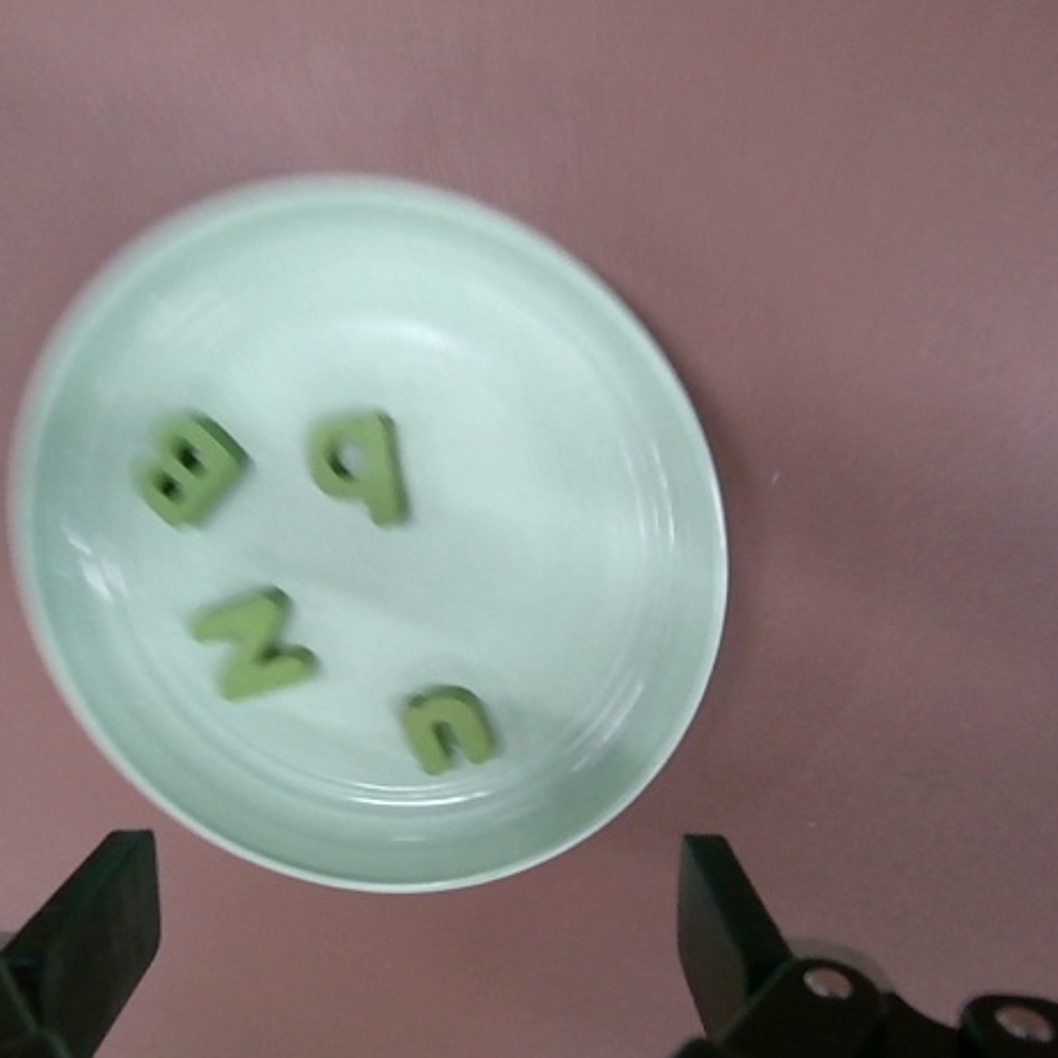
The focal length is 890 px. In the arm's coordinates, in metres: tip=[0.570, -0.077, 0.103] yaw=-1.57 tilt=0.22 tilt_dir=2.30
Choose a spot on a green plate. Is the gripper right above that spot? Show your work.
Green plate: at (650, 403)
Going straight down, the gripper lands at: (495, 676)
Gap right in the picture ≈ 0.043 m
Gap up in the picture ≈ 0.082 m
Picture right, in the arm's axes = (cos(yaw), sin(yaw)) = (cos(-1.57), sin(-1.57)) = (0.001, -1.000)
Picture up, in the arm's axes = (-sin(yaw), cos(yaw)) = (1.000, 0.001)
Move = gap right × picture right + gap up × picture up = 0.043 × (0.001, -1.000) + 0.082 × (1.000, 0.001) = (0.082, -0.043) m
New position = tip + move = (0.570, -0.077) + (0.082, -0.043) = (0.652, -0.120) m
Distance to move = √(0.082² + (-0.043)²) = 0.093 m
Lined up (within 0.02 m)? 0.093 ≥ 0.02, so no
